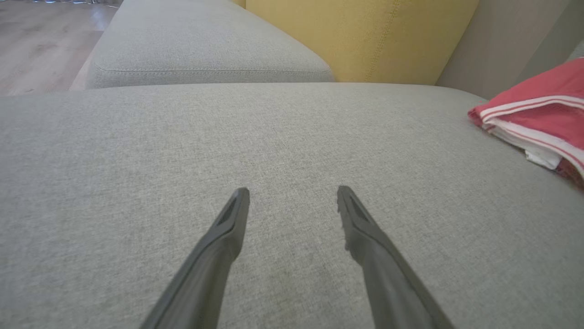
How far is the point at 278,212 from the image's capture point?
14.3cm

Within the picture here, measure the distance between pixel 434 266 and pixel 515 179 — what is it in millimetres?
181

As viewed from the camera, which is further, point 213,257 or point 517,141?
point 517,141

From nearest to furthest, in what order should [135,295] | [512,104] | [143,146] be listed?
[135,295]
[143,146]
[512,104]

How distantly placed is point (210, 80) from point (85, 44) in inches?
65.53

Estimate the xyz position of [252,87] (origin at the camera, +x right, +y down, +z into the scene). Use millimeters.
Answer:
(-54, -119, 305)

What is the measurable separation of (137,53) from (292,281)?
1.654 ft

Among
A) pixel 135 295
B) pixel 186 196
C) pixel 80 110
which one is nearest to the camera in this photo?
pixel 135 295

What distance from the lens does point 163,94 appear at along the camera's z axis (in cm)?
25.2

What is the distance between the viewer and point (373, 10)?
503 millimetres

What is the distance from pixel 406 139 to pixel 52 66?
5.535ft

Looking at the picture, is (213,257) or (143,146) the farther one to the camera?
(143,146)

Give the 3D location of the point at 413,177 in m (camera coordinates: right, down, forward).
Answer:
(0.106, 0.003, 0.191)

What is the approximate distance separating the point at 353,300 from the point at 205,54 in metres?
0.510

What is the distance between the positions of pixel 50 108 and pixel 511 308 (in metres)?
0.401

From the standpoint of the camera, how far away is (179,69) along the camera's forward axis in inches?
16.56

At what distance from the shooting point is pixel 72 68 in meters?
1.103

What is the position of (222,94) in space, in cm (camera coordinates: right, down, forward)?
(-8.3, -9.6, 26.9)

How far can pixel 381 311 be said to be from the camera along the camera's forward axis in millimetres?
61

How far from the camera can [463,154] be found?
0.237 meters

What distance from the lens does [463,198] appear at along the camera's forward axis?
0.184 metres

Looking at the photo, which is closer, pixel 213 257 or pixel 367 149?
pixel 213 257

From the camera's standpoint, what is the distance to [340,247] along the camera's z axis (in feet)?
0.434
